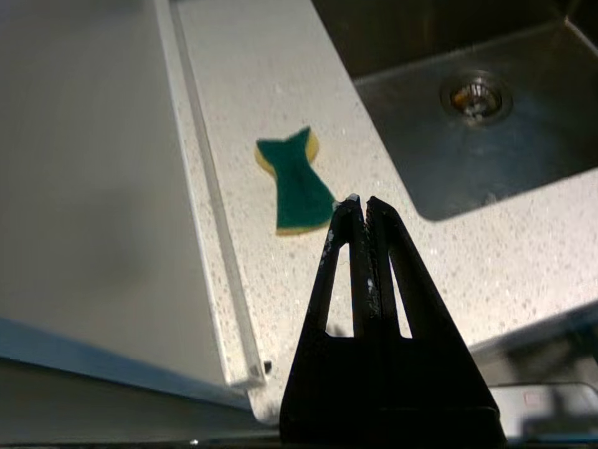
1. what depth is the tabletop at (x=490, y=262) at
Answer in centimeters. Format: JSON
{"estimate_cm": 29.7}
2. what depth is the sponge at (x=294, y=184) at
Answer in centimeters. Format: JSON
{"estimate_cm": 33.5}
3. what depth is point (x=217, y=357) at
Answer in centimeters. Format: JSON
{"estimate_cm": 26.0}
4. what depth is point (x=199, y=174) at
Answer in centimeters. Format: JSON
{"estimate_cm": 32.5}
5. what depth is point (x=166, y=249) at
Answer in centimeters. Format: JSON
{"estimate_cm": 24.8}
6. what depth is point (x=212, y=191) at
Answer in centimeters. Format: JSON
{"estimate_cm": 33.1}
